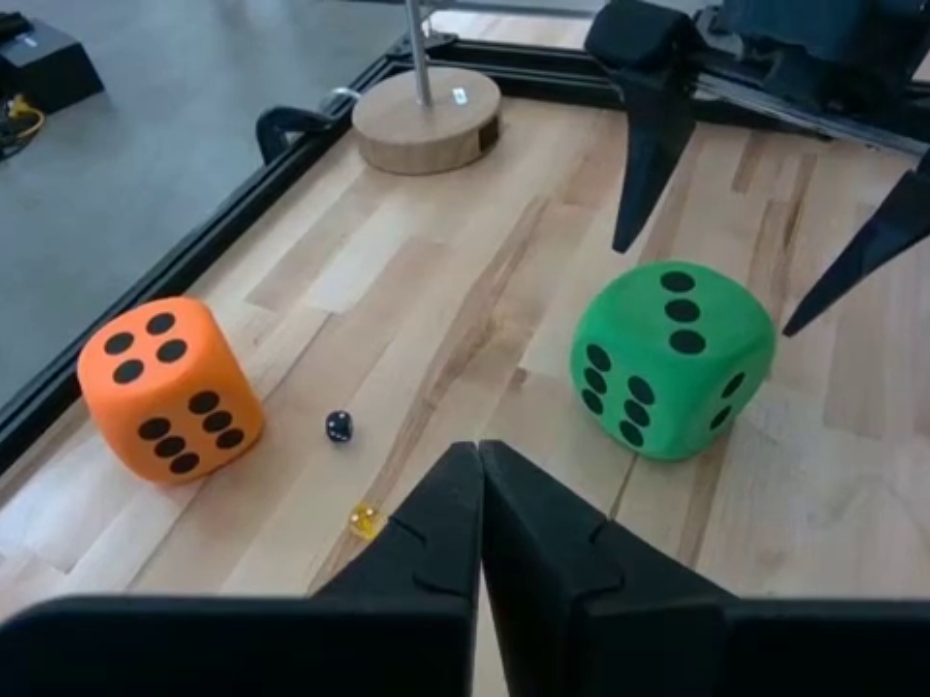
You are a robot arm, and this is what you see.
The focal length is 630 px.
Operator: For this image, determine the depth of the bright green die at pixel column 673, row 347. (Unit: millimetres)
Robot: ~303 mm
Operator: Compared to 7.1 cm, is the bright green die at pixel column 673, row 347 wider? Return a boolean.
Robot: true
